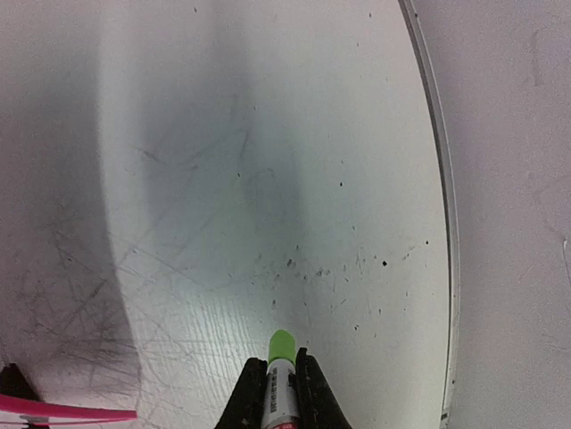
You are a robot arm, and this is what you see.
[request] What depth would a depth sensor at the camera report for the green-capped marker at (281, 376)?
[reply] Looks like 8.1cm.
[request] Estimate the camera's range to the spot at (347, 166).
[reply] Somewhere near 24.6cm.
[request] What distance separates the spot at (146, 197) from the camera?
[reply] Maybe 21.2cm.
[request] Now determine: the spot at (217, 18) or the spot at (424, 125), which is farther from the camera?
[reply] The spot at (424, 125), by depth.
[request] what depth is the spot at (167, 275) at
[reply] Depth: 21.7cm.
